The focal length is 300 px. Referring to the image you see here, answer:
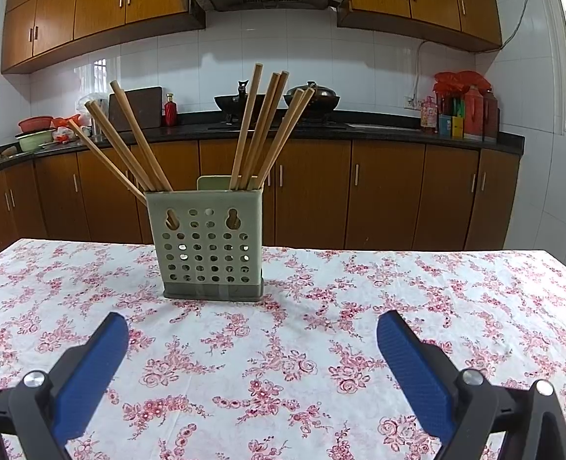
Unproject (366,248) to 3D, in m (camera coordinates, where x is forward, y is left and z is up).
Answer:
(1.648, -0.472, -0.100)

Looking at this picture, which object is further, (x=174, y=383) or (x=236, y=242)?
(x=236, y=242)

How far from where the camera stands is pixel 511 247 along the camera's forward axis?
158.4cm

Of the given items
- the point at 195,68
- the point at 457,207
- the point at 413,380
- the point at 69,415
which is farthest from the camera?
the point at 195,68

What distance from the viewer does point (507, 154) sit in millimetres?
1430

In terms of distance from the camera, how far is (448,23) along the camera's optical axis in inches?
52.43

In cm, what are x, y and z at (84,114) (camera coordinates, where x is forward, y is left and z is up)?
(175.3, 144.0, 87.0)

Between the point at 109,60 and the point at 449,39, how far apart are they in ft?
7.99

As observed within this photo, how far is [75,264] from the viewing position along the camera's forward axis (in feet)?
1.37

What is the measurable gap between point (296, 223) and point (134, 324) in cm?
131.0

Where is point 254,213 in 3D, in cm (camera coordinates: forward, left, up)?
(32.3, 3.1, 1.7)

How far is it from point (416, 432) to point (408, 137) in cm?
148.6

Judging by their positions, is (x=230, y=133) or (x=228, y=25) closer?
(x=230, y=133)

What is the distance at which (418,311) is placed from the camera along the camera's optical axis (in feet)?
1.15

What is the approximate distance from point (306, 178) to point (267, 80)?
2.702 feet

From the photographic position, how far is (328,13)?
164.7 cm

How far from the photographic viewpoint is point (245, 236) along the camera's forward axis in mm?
338

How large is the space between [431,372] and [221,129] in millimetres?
1536

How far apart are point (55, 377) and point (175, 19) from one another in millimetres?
1967

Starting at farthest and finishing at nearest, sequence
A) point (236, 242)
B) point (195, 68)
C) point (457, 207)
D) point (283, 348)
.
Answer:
point (195, 68)
point (457, 207)
point (236, 242)
point (283, 348)

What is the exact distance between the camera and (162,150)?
1423mm

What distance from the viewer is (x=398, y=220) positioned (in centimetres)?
158.5

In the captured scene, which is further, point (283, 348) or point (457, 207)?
point (457, 207)
